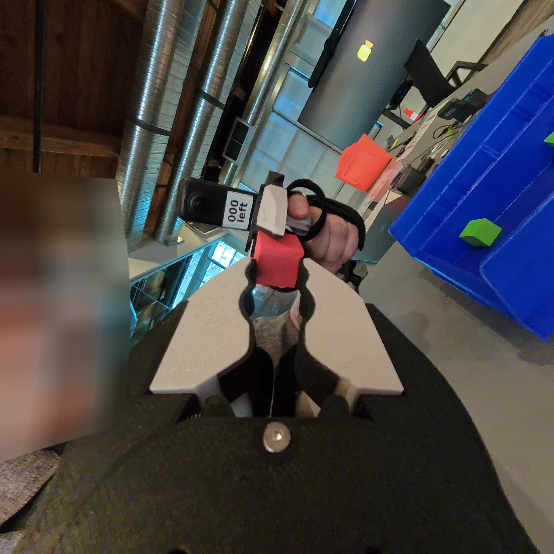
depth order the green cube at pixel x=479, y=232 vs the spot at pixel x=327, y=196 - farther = spot at pixel x=327, y=196
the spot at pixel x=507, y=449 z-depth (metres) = 0.165
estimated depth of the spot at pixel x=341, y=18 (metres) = 2.687
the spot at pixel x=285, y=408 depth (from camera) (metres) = 0.344
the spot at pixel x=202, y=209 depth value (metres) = 0.247
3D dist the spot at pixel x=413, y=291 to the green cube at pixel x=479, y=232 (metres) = 0.127
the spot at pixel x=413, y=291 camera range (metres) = 0.382
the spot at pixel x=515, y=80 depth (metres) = 0.265
